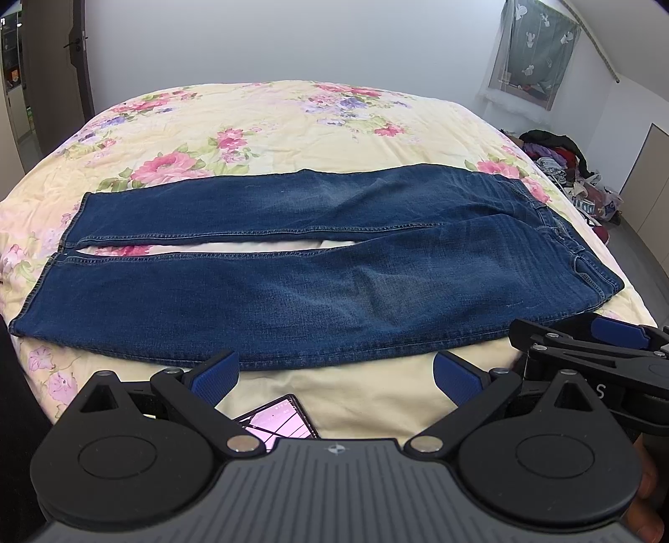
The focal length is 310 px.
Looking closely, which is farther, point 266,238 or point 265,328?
point 266,238

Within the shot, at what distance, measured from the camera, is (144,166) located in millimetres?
561

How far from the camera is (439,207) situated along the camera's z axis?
53.1cm

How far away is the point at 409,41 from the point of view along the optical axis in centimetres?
173.8

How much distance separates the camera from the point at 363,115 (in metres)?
0.85

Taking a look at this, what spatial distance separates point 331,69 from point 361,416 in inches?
88.85

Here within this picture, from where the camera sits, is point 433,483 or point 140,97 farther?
point 140,97

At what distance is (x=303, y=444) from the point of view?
61mm

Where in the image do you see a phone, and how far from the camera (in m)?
[277, 423], 0.269 m

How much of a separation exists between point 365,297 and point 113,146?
2.513 ft

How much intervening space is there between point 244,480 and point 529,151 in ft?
9.67

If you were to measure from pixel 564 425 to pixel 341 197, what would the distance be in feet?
1.65

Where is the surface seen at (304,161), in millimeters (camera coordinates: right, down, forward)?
(-62, -243, 611)

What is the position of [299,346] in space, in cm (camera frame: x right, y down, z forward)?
(-3.8, 7.2, 32.2)

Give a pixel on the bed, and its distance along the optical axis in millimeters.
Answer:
(292, 121), 764 millimeters

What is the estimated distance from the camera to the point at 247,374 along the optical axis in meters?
0.30

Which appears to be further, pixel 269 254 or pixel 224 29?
pixel 224 29

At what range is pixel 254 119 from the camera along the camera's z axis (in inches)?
29.81

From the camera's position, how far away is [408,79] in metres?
1.97
